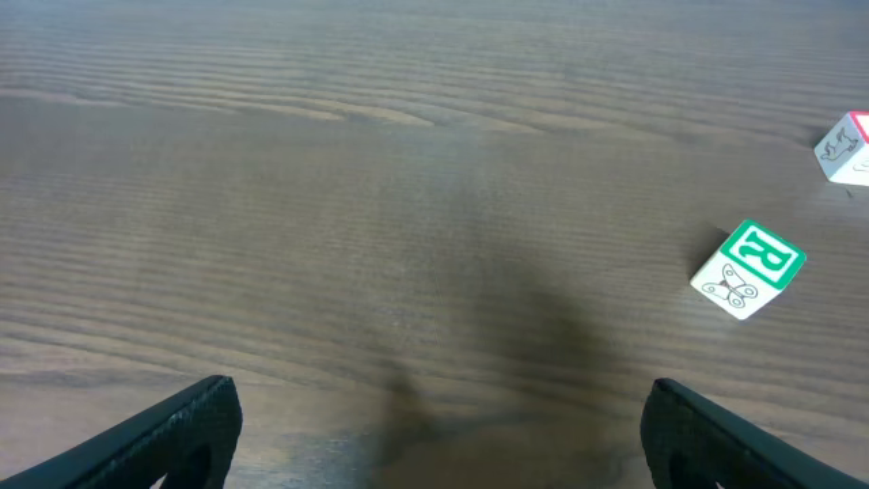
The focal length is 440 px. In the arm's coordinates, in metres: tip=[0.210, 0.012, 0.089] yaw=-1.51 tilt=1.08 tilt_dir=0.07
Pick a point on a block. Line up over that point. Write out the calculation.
Block: pixel (747, 273)
Spot straight below the gripper: (434, 475)
Offset right in the image ≈ 0.140 m
Offset up in the image ≈ 0.078 m
Image right, in the arm's axes = (cos(yaw), sin(yaw)) = (cos(-1.51), sin(-1.51)) = (0.061, -0.998)
Image up, in the arm's axes = (-sin(yaw), cos(yaw)) = (0.998, 0.061)
Move = offset right · image right + offset up · image up = 0.140 · (0.061, -0.998) + 0.078 · (0.998, 0.061) = (0.086, -0.135) m
New position = tip + move = (0.210, 0.012) + (0.086, -0.135) = (0.296, -0.123) m
Length of the move = √(0.086² + (-0.135)²) = 0.160 m
Lined up to begin with (within 0.02 m)? 0.160 ≥ 0.02, so no
